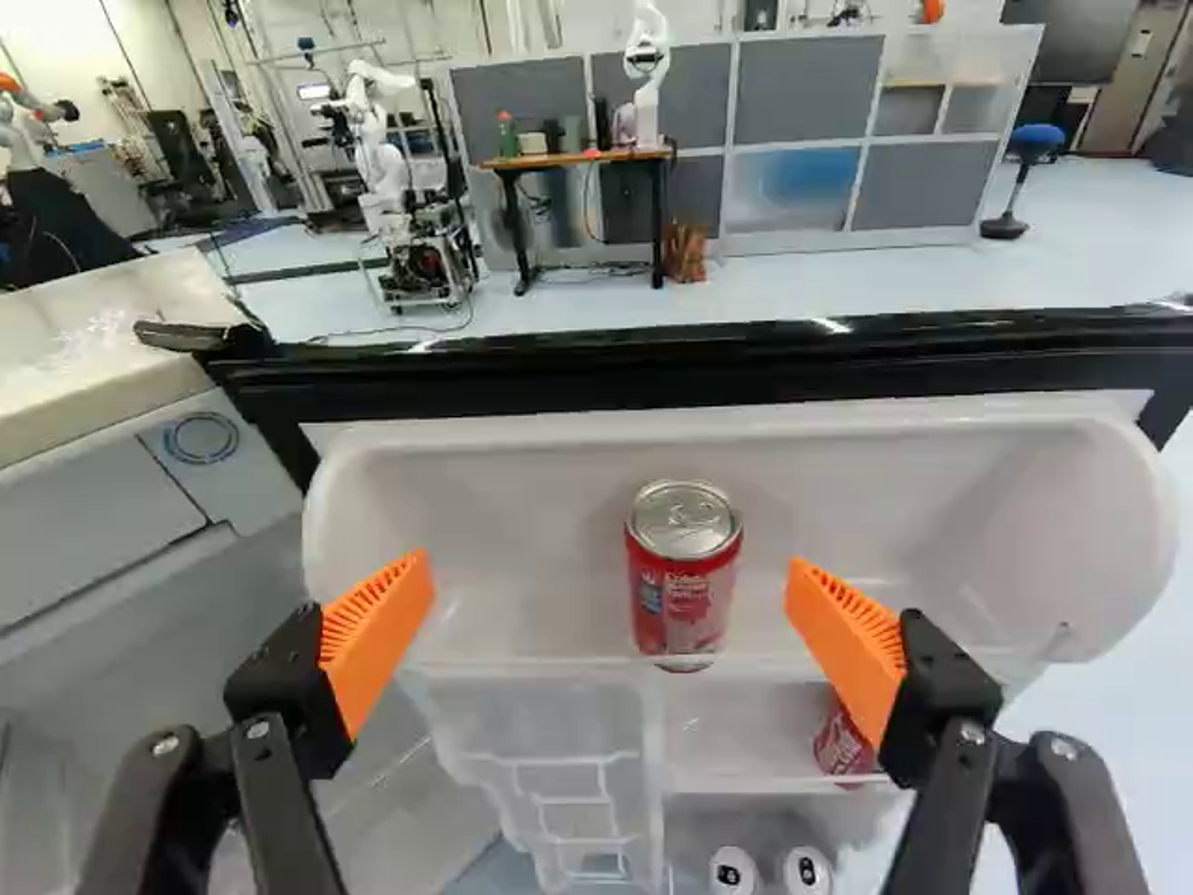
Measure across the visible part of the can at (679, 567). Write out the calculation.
Real size ≈ 4.9 cm
Endpoints: (629, 567), (735, 567)
Size in the image = 735 - 629 = 106 px
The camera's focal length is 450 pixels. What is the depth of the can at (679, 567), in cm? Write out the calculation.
Depth = focal length × real size / size in the image = 450 × 4.9 / 106 = 20.8 cm
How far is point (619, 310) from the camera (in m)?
2.46
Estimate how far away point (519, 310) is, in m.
2.55
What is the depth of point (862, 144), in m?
2.62
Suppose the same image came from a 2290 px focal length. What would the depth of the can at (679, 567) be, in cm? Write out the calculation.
Depth = focal length × real size / size in the image = 2290 × 4.9 / 106 = 105.9 cm
